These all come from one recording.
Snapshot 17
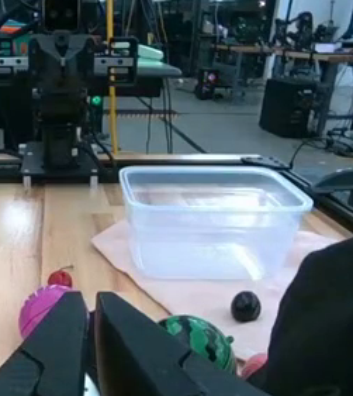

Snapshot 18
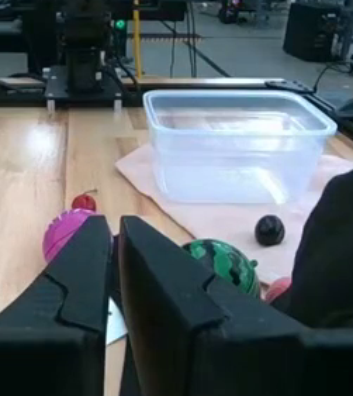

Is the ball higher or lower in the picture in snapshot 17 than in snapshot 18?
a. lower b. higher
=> a
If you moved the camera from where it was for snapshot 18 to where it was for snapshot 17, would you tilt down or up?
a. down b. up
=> b
